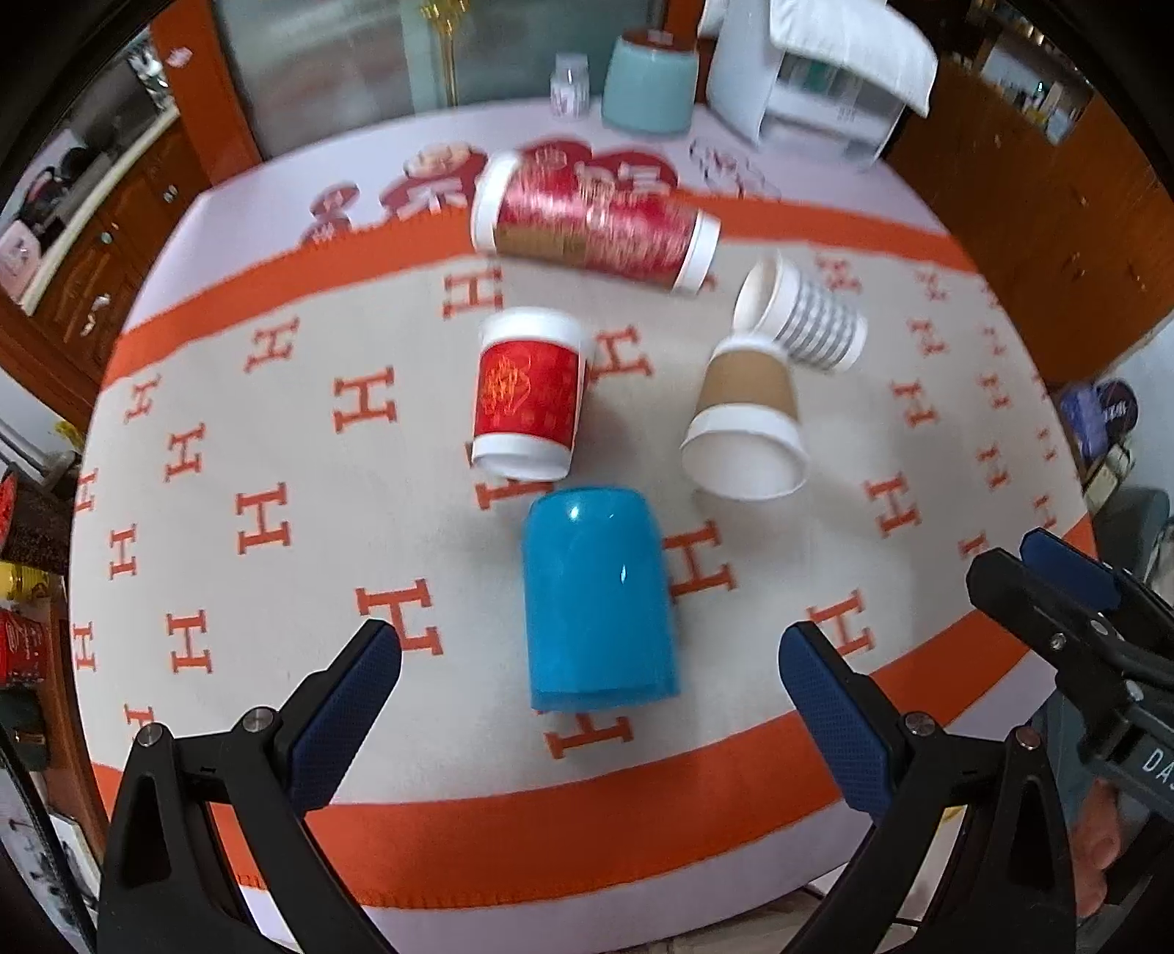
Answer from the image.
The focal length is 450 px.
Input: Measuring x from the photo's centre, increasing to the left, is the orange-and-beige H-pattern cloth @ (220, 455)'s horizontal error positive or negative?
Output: positive
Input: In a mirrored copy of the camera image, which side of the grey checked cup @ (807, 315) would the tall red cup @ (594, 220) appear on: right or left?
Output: right
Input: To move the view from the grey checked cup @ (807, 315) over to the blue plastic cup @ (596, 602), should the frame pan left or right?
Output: left
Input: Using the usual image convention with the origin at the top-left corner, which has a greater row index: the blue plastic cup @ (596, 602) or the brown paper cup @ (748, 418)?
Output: the blue plastic cup
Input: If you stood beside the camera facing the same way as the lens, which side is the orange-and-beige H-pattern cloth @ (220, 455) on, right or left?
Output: left
